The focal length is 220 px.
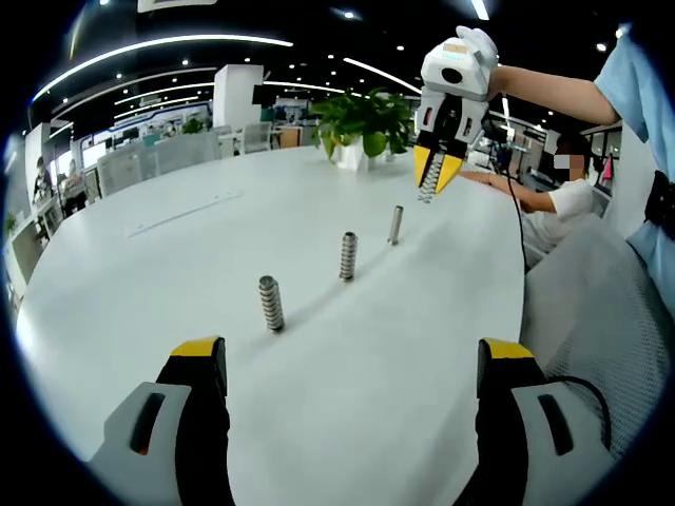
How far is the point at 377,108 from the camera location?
573 mm

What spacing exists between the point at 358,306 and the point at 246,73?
18.943 feet

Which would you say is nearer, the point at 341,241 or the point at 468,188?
the point at 341,241

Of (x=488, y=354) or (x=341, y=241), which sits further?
(x=341, y=241)

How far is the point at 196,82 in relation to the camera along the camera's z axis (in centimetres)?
363.6

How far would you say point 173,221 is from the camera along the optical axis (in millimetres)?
344

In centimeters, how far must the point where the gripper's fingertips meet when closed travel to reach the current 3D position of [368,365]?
6.4

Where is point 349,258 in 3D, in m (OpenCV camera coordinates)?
(0.003, 0.013, 0.241)

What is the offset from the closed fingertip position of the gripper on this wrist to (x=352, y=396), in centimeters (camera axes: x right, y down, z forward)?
(0.1, 5.4, 2.3)

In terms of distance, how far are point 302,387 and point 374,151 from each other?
25.45 inches

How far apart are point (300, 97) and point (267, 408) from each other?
274.28 inches

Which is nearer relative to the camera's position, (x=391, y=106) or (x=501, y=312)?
(x=501, y=312)

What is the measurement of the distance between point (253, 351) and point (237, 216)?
11.20 inches

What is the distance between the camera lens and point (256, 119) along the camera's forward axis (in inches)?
169.70

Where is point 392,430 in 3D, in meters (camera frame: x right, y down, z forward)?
(0.032, 0.130, 0.115)

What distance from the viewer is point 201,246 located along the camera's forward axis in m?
0.28

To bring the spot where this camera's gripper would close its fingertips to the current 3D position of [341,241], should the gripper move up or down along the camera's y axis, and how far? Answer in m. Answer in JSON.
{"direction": "up", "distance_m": 0.065}

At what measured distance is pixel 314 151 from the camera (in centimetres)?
108.7

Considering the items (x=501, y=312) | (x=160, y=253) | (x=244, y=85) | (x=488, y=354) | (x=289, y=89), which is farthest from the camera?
(x=289, y=89)

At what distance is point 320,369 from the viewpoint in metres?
0.16

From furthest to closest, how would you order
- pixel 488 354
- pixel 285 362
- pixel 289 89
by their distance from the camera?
pixel 289 89
pixel 285 362
pixel 488 354

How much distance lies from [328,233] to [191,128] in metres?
3.13

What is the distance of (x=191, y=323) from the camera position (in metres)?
0.17

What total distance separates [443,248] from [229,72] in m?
5.64

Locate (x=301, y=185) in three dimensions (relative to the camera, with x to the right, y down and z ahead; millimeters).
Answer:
(-118, -159, 555)

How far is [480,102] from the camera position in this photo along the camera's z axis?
180mm

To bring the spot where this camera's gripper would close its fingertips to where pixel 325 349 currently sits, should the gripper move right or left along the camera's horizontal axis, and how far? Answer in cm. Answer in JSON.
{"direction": "left", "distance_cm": 2.2}
